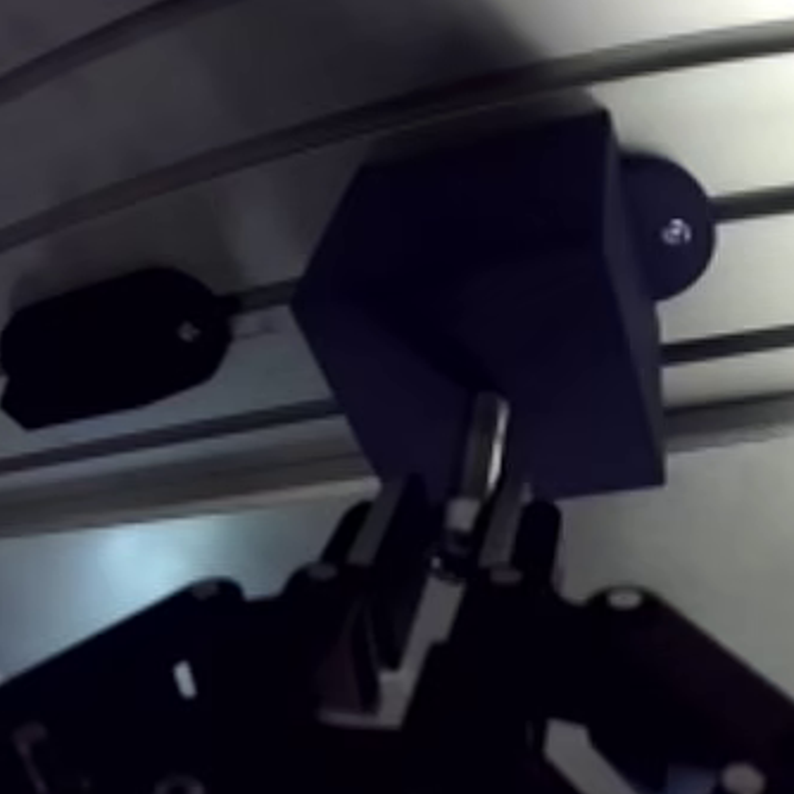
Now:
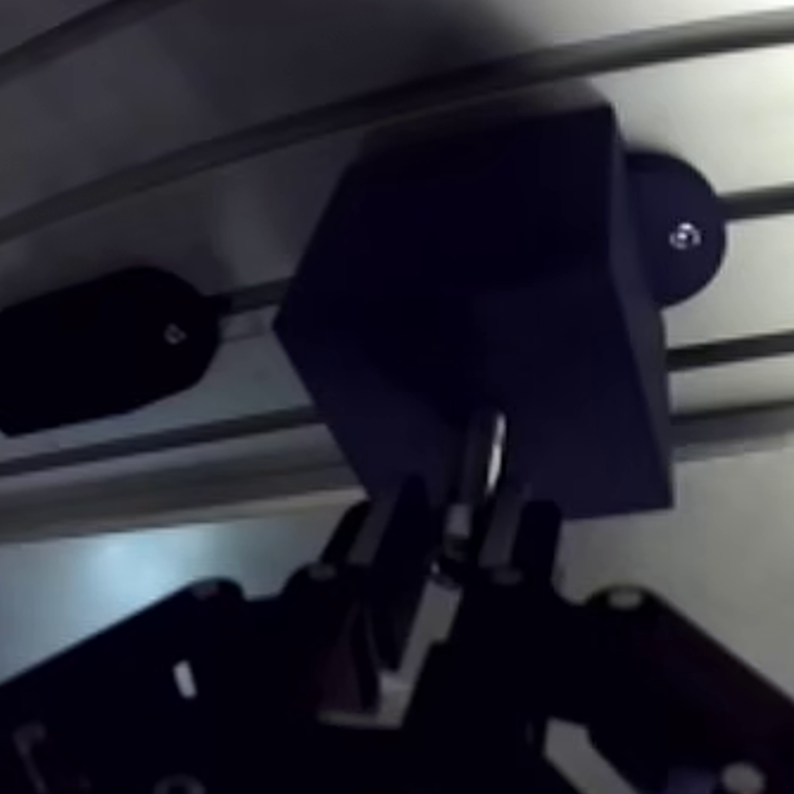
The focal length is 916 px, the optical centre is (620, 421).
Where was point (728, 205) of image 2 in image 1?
[718, 207]
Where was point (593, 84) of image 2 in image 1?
[591, 92]
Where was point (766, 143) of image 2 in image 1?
[756, 148]
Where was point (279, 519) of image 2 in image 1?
[287, 509]
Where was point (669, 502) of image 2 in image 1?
[661, 491]
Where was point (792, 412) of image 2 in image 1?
[778, 405]
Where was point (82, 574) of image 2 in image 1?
[93, 565]
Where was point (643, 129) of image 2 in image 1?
[638, 134]
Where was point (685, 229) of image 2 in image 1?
[677, 225]
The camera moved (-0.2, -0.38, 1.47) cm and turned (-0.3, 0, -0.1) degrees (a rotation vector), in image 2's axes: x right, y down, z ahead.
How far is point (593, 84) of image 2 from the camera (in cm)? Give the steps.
In image 1: (591, 92)
Lens distortion: too large to triangulate
Depth ≈ 21.9 cm
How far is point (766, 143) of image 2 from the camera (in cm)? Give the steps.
In image 1: (756, 148)
Lens distortion: too large to triangulate
Depth ≈ 23.0 cm
